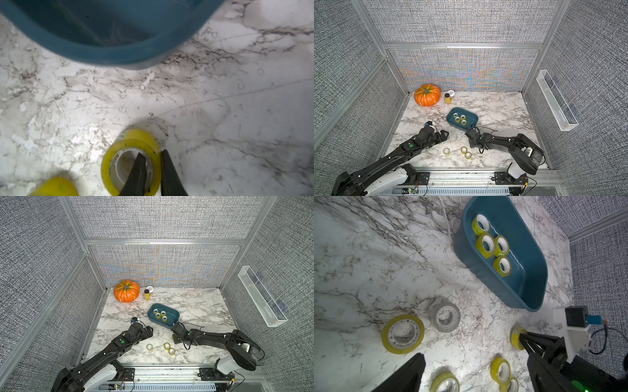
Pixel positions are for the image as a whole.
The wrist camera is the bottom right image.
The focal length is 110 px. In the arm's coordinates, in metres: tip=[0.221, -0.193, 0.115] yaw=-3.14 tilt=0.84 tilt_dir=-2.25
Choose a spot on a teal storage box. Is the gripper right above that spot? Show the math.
Teal storage box: pixel (533, 267)
Where the gripper would land: (437, 337)
Offset right in the image: about 0.236 m
Offset up in the image: about 0.152 m
Image right, in the arm's axes = (cos(yaw), sin(yaw)) = (cos(-3.14), sin(-3.14)) = (-1.000, -0.002)
Image up, in the arm's axes = (-sin(yaw), cos(yaw)) = (0.002, -1.000)
Move = offset right * image right + offset up * image up = 0.236 * (-1.000, -0.002) + 0.152 * (0.002, -1.000) = (-0.236, -0.152) m
New position = tip + move = (0.221, -0.193) + (-0.236, -0.152) = (-0.015, -0.345) m
Length of the move = sqrt((-0.236)^2 + (-0.152)^2) = 0.281 m
Lined up (within 0.02 m)? 0.281 >= 0.02, so no
